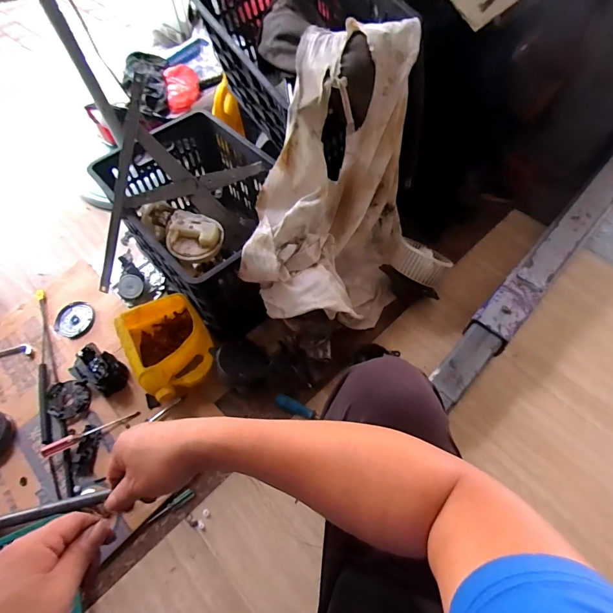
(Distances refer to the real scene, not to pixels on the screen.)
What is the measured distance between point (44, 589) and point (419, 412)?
350 millimetres

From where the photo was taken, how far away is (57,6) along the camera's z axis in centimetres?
106.6

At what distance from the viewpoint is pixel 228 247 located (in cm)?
95.5

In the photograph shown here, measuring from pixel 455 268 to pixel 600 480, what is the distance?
576 mm

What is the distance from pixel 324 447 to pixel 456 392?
55.9 centimetres

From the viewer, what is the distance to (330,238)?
35.21 inches

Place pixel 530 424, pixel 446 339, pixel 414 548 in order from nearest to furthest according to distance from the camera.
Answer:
pixel 414 548, pixel 530 424, pixel 446 339

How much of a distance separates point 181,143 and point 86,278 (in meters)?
0.47

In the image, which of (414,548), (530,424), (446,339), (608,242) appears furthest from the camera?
(608,242)

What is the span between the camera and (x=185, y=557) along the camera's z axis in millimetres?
724

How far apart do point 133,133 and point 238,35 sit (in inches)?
22.16

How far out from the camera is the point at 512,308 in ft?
2.85

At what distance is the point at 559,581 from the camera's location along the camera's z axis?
0.657ft

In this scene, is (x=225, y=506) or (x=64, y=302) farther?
(x=64, y=302)

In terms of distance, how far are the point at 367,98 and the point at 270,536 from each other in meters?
0.91

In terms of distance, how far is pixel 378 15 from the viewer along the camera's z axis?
36.64 inches

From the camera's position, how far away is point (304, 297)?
790 millimetres

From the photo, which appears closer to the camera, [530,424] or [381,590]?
[381,590]

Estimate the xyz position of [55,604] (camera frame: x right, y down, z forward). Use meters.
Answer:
(-0.186, 0.221, 0.286)

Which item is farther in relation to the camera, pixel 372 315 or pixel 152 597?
pixel 372 315

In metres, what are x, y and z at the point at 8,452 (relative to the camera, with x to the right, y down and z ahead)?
(-0.621, 0.305, 0.802)

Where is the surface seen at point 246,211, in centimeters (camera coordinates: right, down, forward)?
(-19.7, -31.0, 125.0)

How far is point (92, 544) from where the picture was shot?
328mm
